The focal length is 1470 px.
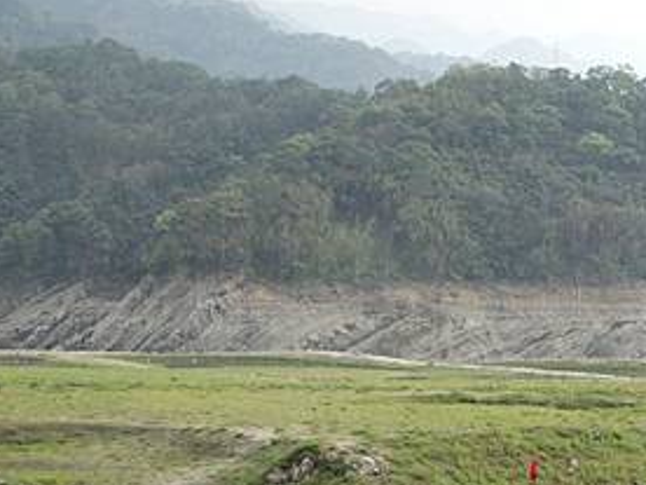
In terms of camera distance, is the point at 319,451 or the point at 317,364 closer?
the point at 319,451

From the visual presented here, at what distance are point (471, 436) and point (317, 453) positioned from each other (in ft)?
13.5

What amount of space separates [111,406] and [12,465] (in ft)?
25.4

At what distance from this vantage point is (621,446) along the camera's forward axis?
3339 centimetres

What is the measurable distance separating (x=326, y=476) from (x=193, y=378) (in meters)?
24.3

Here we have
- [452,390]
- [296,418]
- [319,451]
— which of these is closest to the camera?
[319,451]

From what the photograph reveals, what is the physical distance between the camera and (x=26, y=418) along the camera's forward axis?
37583mm

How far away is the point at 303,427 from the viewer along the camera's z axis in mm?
35525

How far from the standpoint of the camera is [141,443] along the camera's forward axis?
3521 centimetres

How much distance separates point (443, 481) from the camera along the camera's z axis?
30655 mm

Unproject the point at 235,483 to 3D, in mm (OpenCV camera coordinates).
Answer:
(-1852, 5107, 31169)

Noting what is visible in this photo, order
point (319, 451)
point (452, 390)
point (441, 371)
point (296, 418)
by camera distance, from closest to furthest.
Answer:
point (319, 451)
point (296, 418)
point (452, 390)
point (441, 371)

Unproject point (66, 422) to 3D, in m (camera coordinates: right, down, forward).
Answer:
(-6.34, 4.49, 37.01)

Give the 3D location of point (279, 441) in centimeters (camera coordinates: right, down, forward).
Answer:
(-98, 452, 3340)

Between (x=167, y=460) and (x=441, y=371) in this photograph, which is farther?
(x=441, y=371)

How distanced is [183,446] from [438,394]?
11536 millimetres

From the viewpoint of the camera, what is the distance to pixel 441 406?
134ft

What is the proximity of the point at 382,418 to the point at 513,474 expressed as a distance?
6.19 m

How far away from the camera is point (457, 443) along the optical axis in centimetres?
3247

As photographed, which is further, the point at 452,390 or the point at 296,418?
the point at 452,390

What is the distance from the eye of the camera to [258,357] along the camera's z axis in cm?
7697

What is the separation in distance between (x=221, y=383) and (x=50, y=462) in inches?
714

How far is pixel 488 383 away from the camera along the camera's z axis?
5197cm
